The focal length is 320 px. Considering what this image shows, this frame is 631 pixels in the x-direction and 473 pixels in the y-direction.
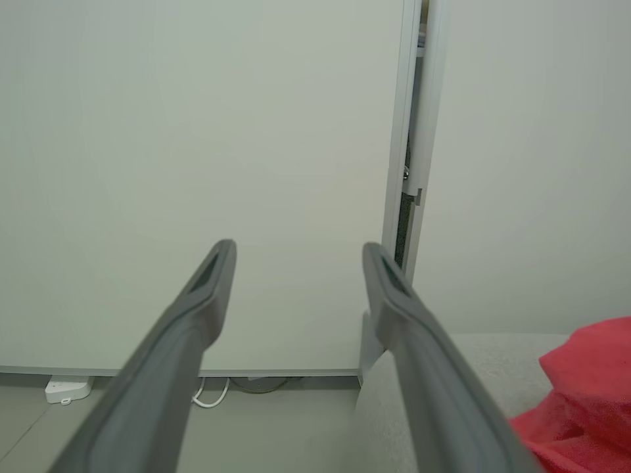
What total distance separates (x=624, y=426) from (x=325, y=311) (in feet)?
1.762

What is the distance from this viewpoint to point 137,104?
537 mm

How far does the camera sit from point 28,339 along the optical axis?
671 mm

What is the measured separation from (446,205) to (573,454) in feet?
1.602

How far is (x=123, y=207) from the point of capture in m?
0.592

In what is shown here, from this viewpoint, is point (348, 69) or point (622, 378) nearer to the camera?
point (622, 378)

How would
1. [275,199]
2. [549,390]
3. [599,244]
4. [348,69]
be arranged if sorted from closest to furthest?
[549,390] → [348,69] → [275,199] → [599,244]

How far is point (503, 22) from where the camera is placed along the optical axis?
53.4 cm

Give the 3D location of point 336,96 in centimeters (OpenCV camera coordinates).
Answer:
(3.5, -24.3, 55.6)

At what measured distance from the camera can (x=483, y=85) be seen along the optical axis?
566mm

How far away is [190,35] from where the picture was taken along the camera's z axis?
509 millimetres

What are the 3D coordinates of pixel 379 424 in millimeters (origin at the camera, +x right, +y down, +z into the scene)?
(70, 208, 356)

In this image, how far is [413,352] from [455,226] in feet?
2.097

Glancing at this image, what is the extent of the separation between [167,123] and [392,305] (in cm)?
58.6

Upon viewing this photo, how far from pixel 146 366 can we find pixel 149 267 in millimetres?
648

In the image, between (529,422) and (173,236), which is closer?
(529,422)

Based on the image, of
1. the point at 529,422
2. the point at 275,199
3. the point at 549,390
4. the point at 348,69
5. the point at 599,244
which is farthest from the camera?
the point at 599,244

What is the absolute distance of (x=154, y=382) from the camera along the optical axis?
2.42 inches

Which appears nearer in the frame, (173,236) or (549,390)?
(549,390)

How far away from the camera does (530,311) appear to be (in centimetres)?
73.3

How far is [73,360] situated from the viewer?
0.696 m

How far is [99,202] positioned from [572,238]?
953 mm

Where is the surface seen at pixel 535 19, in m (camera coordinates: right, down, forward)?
(0.372, -0.368, 0.533)
